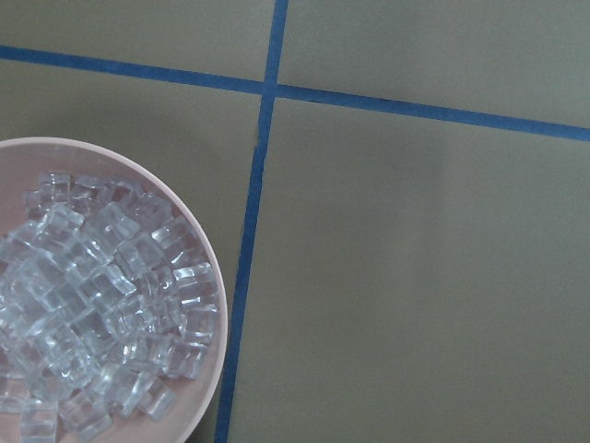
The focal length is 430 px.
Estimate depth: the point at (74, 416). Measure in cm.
~27.3 cm

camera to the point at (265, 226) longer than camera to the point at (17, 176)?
Yes

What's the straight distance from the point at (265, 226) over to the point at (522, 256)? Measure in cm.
~20.2 cm

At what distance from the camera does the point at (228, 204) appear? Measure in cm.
~32.8 cm

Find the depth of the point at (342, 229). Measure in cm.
~33.0 cm

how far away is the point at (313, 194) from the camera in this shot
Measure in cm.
~33.0 cm

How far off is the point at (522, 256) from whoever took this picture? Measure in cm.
~33.4 cm

